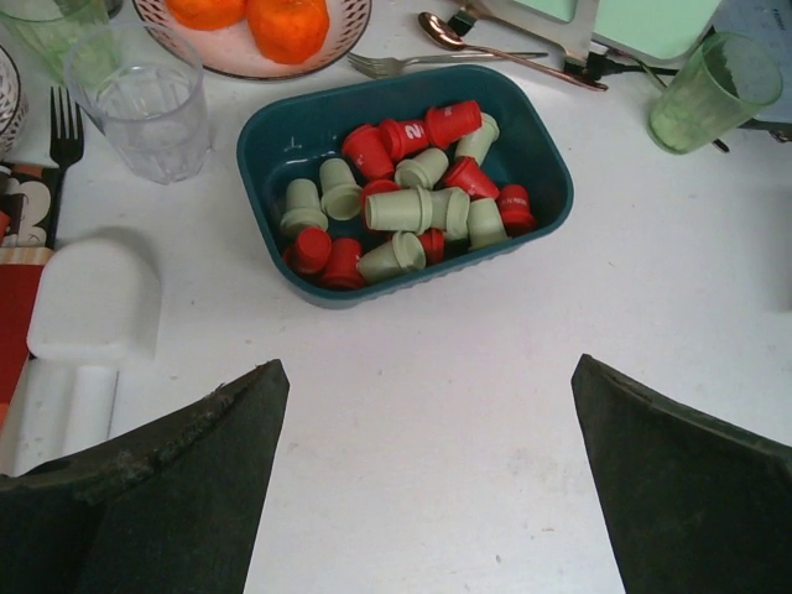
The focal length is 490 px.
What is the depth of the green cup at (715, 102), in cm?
45.2
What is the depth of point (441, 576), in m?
0.337
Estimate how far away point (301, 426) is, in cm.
35.0
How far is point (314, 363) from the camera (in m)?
0.366
